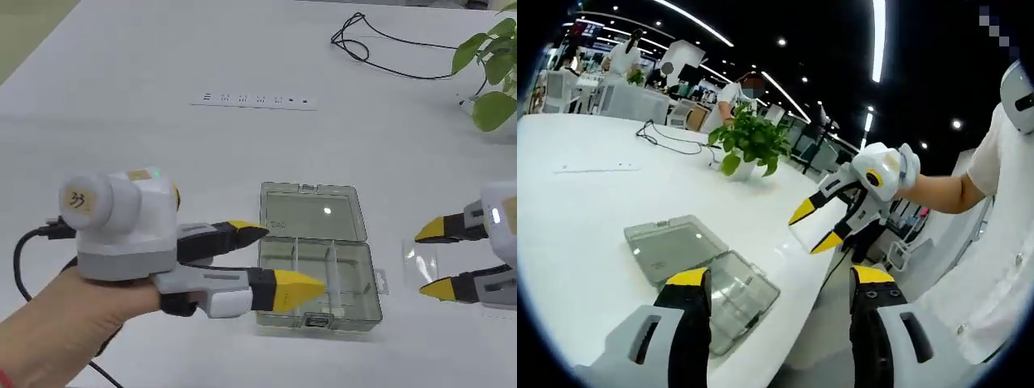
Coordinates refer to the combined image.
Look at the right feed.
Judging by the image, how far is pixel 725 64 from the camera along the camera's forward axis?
4.401m

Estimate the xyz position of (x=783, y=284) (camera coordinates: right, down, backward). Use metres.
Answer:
(0.018, 0.193, -0.336)

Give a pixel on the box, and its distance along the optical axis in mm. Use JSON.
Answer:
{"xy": [704, 257], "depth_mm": 262}

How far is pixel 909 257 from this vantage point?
1822 millimetres

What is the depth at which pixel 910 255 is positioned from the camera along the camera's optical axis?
186.3 cm

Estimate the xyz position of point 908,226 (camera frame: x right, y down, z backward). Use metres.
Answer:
(2.254, 0.547, -2.303)

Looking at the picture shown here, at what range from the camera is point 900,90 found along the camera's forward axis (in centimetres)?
226.9

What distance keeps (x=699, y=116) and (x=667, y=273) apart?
4.947m

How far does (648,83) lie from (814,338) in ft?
13.821

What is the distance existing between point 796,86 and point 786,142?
15.623 ft

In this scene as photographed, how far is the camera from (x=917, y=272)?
5.114ft

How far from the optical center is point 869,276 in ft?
0.291

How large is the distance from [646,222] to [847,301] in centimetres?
43.2

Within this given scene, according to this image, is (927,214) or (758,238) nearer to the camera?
(758,238)

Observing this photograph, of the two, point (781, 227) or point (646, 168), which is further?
point (781, 227)

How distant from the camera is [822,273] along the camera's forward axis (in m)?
0.437

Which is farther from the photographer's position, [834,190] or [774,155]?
[774,155]

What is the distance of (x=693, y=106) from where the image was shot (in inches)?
99.21
